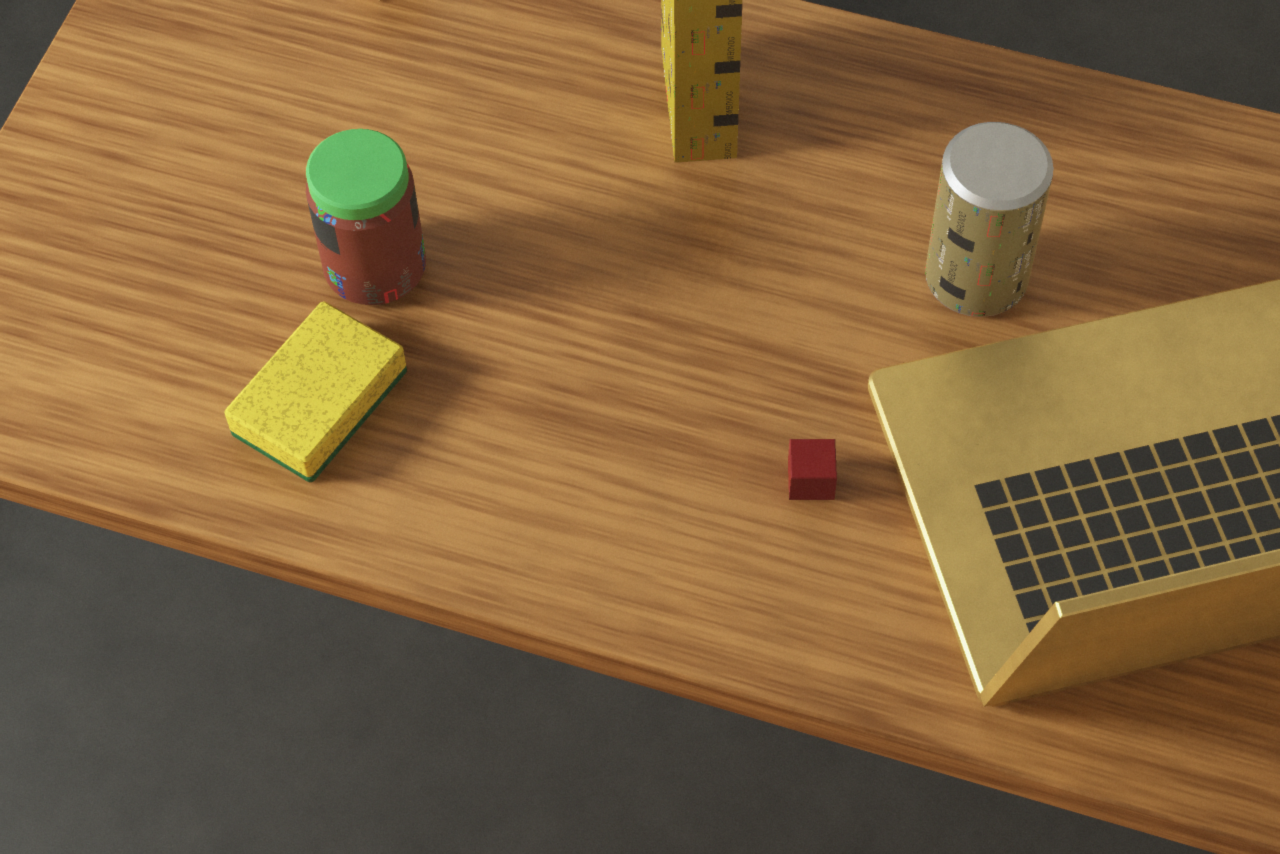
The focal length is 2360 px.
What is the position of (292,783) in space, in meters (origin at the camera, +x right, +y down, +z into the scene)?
(-0.308, 0.316, 2.092)

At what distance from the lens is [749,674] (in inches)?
53.94

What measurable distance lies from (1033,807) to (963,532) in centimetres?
73.8

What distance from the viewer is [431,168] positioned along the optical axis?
156.1 cm

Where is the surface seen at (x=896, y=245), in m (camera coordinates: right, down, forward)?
(0.166, -0.117, 1.524)

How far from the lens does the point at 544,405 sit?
1.466m

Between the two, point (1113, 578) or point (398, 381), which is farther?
point (398, 381)

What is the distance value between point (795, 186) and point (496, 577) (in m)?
0.343

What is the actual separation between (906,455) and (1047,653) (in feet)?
0.739

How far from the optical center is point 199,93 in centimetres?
159.6

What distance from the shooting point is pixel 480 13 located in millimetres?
1629

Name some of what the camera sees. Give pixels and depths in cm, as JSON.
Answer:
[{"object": "block", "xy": [812, 469], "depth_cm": 140.8}, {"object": "can", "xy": [988, 218], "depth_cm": 140.1}]

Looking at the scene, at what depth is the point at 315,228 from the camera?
1.456 meters

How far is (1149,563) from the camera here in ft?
4.557

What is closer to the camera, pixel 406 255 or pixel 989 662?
pixel 989 662

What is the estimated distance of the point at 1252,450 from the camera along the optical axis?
4.687 feet

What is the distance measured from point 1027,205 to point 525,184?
1.131 feet

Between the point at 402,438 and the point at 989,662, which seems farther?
the point at 402,438
